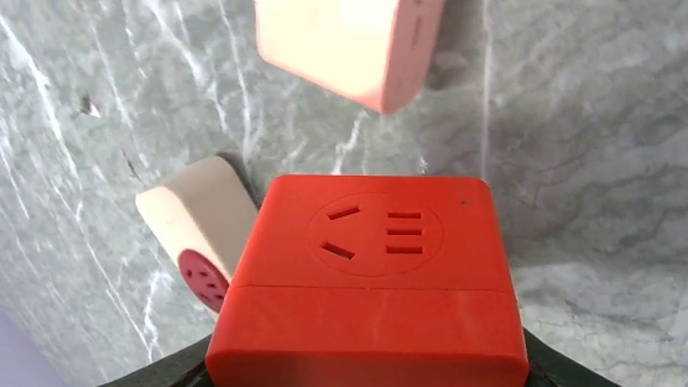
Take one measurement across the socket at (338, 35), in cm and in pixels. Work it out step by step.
Physical size ≈ 4.9 cm
Edges: (258, 35), (437, 35)
Size in pixels = 437 − 258 = 179 px
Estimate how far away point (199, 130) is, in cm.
21.4
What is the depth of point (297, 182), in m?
0.12
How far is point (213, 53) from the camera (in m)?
0.18
